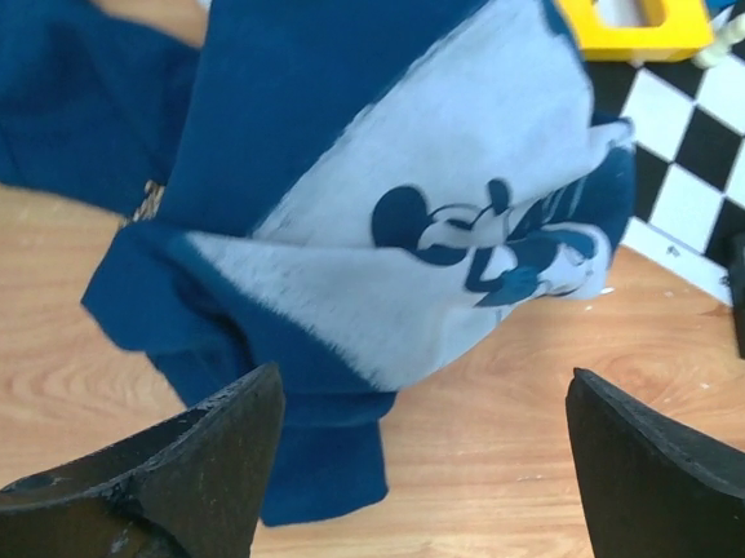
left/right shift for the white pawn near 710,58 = 15.1 cm to the right
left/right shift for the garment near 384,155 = 1.5 cm to the left
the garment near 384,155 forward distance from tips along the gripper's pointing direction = 8.3 cm
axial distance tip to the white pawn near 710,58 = 21.4 cm
